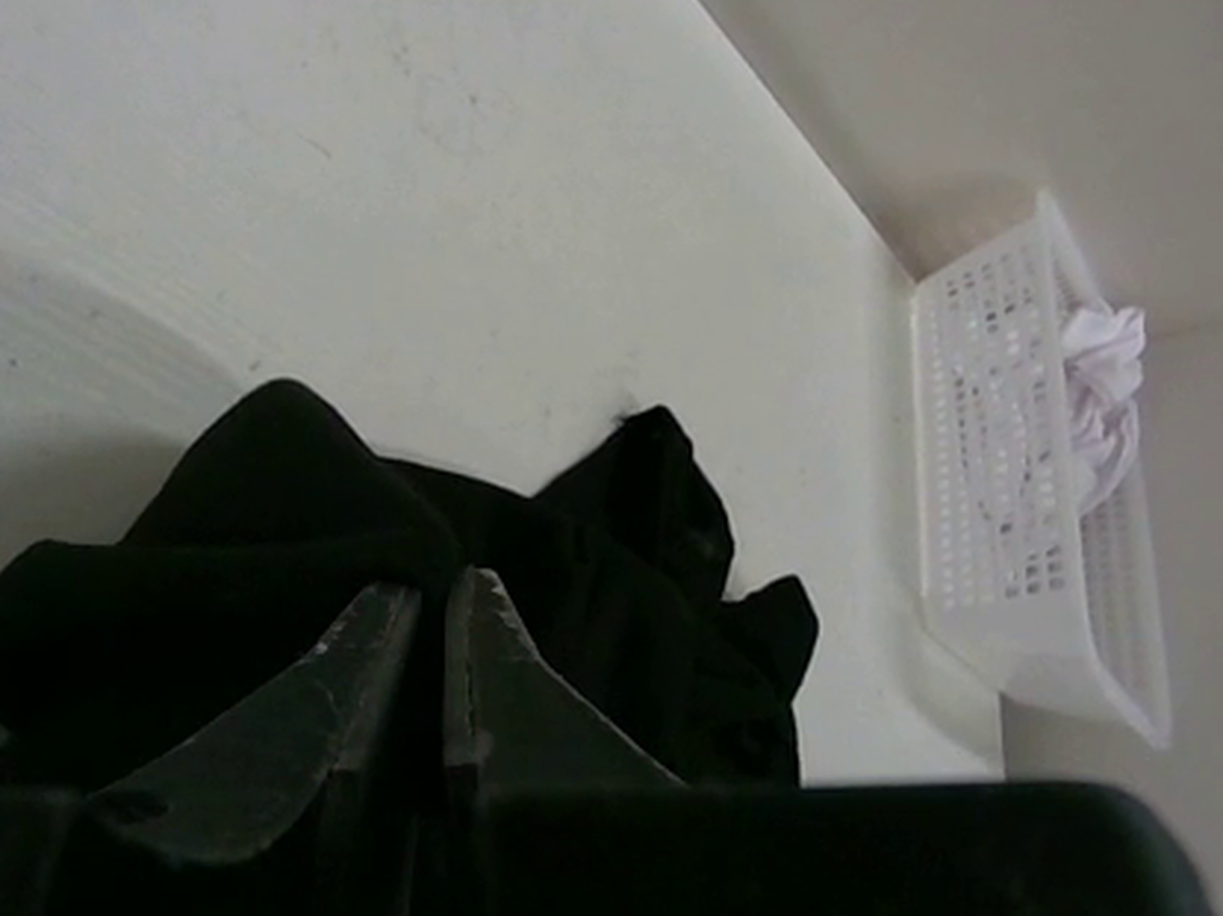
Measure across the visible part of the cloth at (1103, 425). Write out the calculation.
Physical span ≈ 15.3 cm
Opposite edges: (1103, 304), (1103, 502)
Span in the image = 502 − 304 = 198 px
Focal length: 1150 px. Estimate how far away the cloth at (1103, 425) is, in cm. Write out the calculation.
Distance = focal length × physical span ÷ span in the image = 1150 × 15.3 ÷ 198 = 88.9 cm
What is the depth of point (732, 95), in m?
0.65
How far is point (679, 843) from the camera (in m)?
0.03
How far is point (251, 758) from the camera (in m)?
0.09
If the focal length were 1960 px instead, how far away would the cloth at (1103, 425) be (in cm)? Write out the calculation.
Distance = focal length × physical span ÷ span in the image = 1960 × 15.3 ÷ 198 = 151.5 cm
